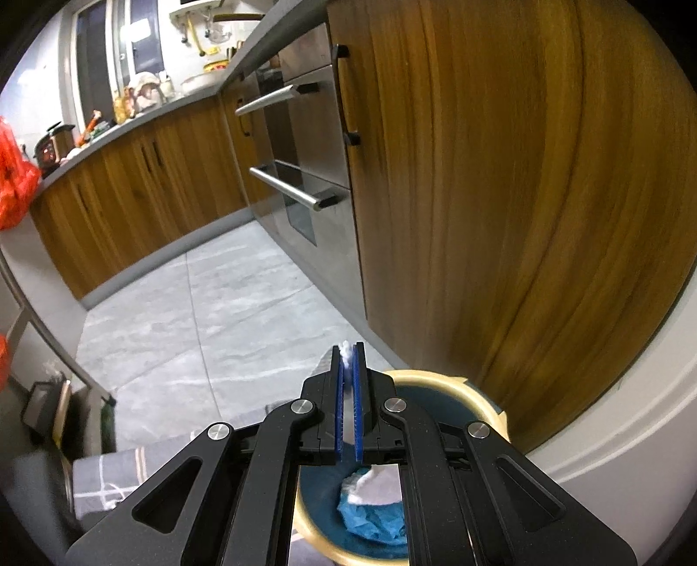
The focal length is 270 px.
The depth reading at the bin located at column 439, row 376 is 313 mm.
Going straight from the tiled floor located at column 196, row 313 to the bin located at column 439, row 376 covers 886 mm.
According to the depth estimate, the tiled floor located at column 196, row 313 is 879 mm from the camera.
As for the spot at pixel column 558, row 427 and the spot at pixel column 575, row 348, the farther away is the spot at pixel column 558, row 427.
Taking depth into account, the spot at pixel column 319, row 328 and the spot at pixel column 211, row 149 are 1039 mm apart.
